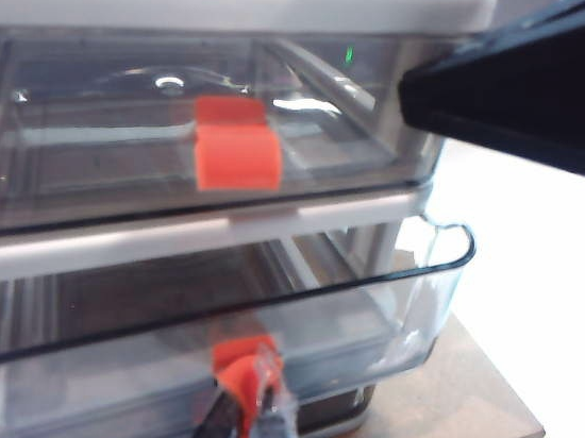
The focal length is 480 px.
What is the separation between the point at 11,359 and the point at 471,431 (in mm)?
173

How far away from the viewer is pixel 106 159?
11.3 cm

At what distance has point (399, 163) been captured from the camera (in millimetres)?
139

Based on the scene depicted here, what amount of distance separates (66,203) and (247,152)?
0.143ft

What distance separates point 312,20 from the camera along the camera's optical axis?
107mm

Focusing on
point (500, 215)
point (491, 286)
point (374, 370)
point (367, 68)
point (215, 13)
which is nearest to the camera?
point (215, 13)

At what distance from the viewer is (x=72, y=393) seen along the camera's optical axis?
0.133 meters

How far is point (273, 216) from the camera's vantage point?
0.127 metres

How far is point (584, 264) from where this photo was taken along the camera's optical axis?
469mm

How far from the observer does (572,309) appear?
0.410 metres

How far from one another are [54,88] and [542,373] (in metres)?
0.363

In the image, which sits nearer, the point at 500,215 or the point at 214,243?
the point at 214,243

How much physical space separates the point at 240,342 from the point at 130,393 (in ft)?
0.112

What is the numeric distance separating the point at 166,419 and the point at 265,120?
0.094 m

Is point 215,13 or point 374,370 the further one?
point 374,370

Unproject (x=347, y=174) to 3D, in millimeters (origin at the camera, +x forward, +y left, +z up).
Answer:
(135, -15, 12)

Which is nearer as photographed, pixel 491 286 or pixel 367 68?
pixel 367 68

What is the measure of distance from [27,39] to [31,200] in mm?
36

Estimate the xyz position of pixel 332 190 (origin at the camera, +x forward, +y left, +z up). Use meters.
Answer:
(0.135, -0.011, 0.008)

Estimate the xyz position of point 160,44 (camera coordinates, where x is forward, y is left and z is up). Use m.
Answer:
(0.102, 0.028, 0.037)

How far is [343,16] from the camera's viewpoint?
4.26 inches

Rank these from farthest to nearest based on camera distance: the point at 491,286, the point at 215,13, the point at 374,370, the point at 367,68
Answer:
the point at 491,286
the point at 374,370
the point at 367,68
the point at 215,13

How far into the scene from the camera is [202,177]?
114mm
